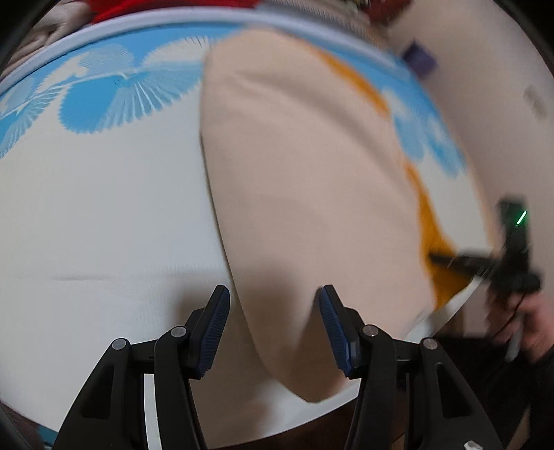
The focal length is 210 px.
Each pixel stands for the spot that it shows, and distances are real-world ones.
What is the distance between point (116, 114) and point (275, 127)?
0.21 metres

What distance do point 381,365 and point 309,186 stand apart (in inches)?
4.94

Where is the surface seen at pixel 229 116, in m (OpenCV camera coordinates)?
(-0.040, -0.101, 0.159)

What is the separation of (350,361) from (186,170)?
209 mm

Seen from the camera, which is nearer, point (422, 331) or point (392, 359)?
point (392, 359)

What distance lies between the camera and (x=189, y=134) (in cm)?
20.7

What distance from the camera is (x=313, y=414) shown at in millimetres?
170

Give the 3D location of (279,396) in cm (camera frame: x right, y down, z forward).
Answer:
(0.4, 16.2, 17.0)

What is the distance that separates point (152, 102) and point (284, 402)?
378 mm

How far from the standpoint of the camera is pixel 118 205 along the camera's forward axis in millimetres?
163

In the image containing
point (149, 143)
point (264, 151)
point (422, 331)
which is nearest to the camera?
point (264, 151)

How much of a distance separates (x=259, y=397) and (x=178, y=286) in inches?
5.25

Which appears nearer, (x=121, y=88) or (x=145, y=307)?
(x=145, y=307)

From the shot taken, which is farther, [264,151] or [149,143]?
[149,143]

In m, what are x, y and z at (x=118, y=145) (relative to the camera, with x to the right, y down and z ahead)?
(-0.173, -0.099, 0.173)

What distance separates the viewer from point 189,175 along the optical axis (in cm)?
19.6

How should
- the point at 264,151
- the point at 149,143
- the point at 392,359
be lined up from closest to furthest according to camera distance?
1. the point at 392,359
2. the point at 264,151
3. the point at 149,143

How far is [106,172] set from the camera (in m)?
0.16

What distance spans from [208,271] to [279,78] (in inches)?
7.64

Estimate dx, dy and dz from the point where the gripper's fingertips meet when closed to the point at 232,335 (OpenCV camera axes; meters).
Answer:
(-0.039, 0.056, 0.045)

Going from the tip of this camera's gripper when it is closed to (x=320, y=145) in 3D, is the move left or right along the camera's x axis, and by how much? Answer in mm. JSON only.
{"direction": "right", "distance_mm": 38}

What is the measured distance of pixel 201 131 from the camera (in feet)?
0.70

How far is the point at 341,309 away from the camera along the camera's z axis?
93mm

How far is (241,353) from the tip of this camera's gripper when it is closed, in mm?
91

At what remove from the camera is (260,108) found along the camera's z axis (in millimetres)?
157

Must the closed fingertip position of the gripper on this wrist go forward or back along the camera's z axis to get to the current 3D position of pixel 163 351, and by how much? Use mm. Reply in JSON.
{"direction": "back", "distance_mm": 71}

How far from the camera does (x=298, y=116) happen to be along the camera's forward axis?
0.540 feet
